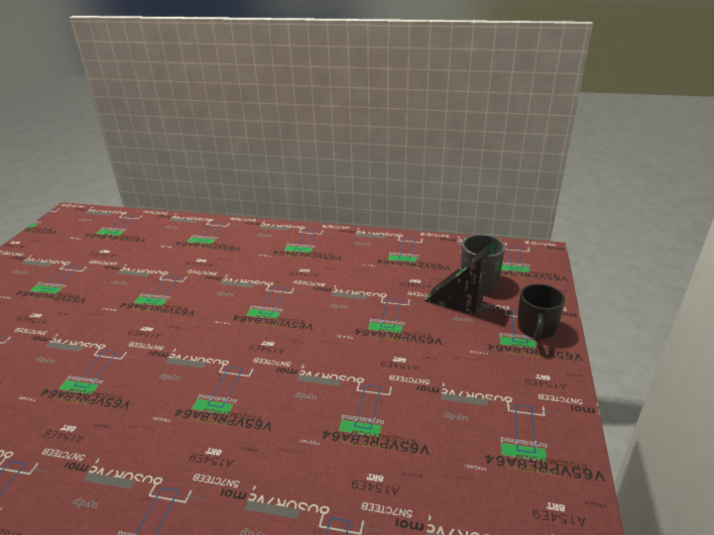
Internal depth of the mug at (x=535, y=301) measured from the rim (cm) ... 6.6
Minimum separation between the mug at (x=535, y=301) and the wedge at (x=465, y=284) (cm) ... 7.1
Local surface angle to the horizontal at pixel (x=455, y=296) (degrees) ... 90
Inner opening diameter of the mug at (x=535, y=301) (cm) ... 6.7
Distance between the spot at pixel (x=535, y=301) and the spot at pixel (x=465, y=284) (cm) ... 13.0
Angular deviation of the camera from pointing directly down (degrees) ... 56
